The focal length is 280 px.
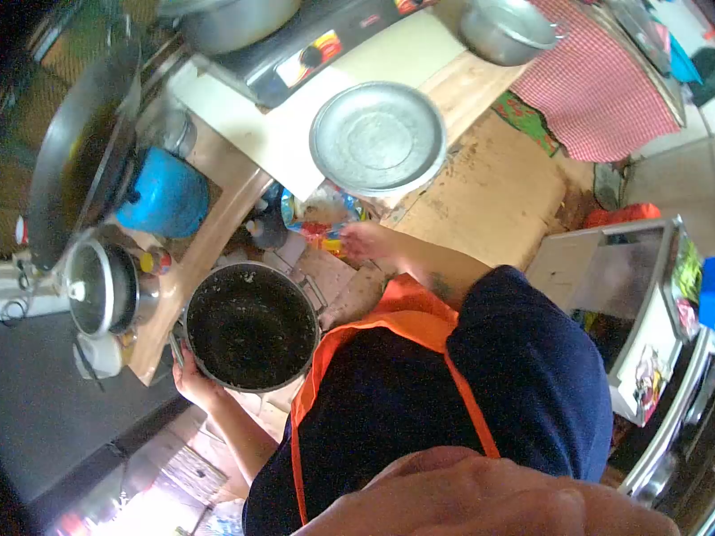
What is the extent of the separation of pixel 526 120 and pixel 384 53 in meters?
1.082

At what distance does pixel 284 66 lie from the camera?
1.494 feet

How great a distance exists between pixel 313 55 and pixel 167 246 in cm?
62.9

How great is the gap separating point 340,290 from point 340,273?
6.9cm

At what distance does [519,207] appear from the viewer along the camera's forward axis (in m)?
1.148

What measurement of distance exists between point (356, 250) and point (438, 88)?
1.449 ft

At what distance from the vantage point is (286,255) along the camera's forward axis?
1.159m

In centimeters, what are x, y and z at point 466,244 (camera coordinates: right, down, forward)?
(50.7, -11.1, 121.4)

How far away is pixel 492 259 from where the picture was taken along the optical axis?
1227 mm

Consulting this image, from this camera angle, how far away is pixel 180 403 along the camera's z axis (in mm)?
614

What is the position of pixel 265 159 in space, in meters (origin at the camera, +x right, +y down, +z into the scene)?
(-0.204, -0.237, 0.548)

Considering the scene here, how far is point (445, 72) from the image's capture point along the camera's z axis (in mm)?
538

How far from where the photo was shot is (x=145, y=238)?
2.104 feet

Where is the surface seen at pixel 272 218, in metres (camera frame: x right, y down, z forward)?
(-0.338, -0.197, 1.051)

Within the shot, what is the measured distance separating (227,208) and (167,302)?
334mm

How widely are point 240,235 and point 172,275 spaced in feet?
1.034

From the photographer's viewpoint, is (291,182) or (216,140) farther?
(216,140)

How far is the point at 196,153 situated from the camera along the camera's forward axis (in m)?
0.659

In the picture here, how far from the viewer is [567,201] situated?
1129mm
